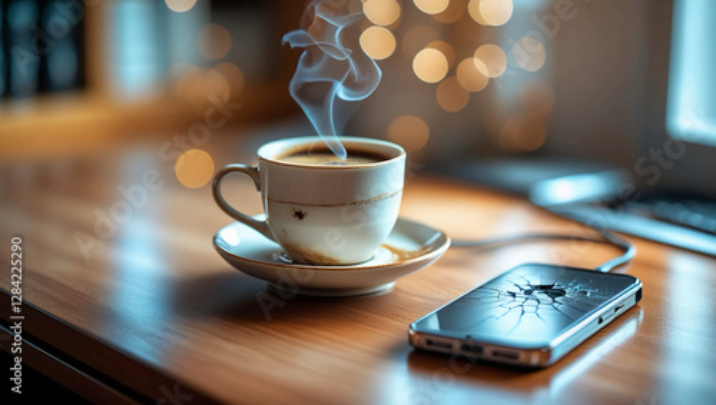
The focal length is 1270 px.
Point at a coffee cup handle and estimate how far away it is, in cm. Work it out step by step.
Location: (229, 208)
Edge pixels: (225, 166), (271, 239)
Apparent size = √((271 − 225)² + (239 − 166)²) = 86 px
True size ≈ 5.6 cm
Distance = focal length × true size / apparent size = 1270 × 5.6 / 86 = 82.7 cm
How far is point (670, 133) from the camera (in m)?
1.082
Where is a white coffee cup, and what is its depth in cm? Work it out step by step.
Location: (324, 198)
Edge pixels: (214, 195), (400, 199)
Apparent size = √((400 − 214)² + (199 − 195)²) = 186 px
True size ≈ 11.6 cm
Distance = focal length × true size / apparent size = 1270 × 11.6 / 186 = 79.2 cm
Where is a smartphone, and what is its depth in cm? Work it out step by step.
Location: (527, 315)
Edge pixels: (410, 341), (639, 289)
Apparent size = √((639 − 410)² + (341 − 289)²) = 235 px
True size ≈ 13.7 cm
Distance = focal length × true size / apparent size = 1270 × 13.7 / 235 = 74.0 cm
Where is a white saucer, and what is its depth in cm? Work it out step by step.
Location: (331, 279)
Edge pixels: (225, 259), (448, 245)
Apparent size = √((448 − 225)² + (259 − 245)²) = 223 px
True size ≈ 14.1 cm
Distance = focal length × true size / apparent size = 1270 × 14.1 / 223 = 80.3 cm
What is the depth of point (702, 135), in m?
1.051
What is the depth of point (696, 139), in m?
1.057
